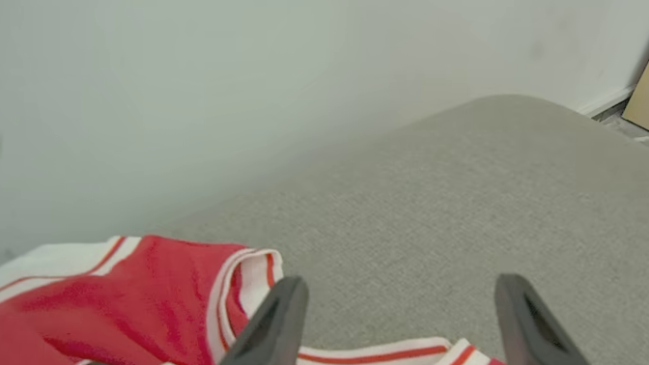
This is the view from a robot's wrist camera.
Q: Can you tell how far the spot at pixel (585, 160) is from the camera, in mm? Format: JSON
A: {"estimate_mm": 369}
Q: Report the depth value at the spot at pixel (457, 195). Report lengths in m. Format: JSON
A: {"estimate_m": 0.320}
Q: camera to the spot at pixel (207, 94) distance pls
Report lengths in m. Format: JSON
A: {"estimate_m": 0.444}
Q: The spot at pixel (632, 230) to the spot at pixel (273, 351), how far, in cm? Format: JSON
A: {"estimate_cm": 30.1}
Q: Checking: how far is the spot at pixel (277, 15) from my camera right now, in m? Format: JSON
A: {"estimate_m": 0.445}
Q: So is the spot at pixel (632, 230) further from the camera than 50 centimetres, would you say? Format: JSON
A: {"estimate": false}
